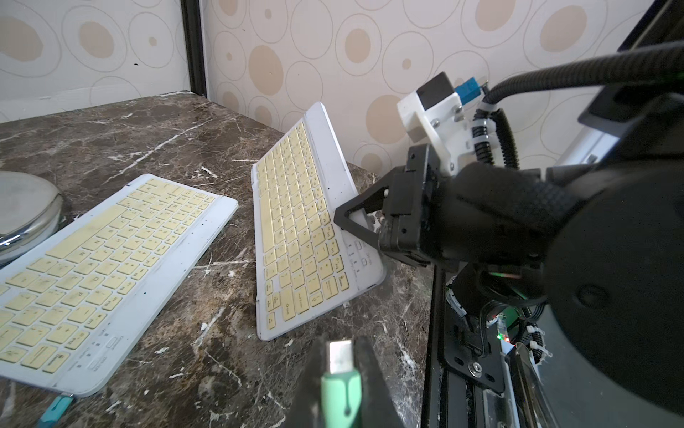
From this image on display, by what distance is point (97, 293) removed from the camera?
0.231 meters

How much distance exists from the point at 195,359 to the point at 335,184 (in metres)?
0.202

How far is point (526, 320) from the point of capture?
0.338 meters

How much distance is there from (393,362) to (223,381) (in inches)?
6.61

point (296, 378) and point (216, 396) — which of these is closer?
point (216, 396)

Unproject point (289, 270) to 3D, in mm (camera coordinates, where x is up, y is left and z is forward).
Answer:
(-57, 53, 257)

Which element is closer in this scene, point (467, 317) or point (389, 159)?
point (467, 317)

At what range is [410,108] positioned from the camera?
8.06 inches

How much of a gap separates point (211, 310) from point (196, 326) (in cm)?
1.8

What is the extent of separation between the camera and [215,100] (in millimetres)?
720

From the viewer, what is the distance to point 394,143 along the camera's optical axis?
587 millimetres

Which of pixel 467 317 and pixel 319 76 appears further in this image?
pixel 319 76

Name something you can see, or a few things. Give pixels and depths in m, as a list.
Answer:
- green plug [341,385]: 0.067 m

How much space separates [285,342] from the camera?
246mm

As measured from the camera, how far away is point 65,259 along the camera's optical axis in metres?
0.248

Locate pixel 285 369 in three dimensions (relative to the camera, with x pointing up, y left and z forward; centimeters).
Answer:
(-14.0, 5.1, 22.8)

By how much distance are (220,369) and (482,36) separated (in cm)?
61.0

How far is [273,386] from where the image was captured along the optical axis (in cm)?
21.6
